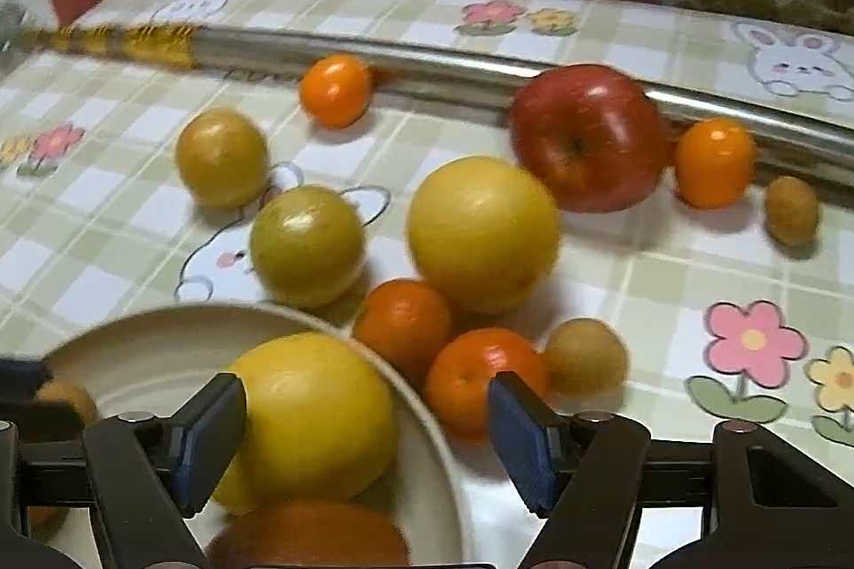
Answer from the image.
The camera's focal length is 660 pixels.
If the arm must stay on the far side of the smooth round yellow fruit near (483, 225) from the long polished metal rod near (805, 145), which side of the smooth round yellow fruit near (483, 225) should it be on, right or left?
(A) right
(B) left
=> (B)
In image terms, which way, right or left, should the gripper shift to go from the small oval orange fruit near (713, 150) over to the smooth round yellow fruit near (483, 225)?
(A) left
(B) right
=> (A)
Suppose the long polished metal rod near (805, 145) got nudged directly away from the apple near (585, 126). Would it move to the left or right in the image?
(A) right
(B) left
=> (A)
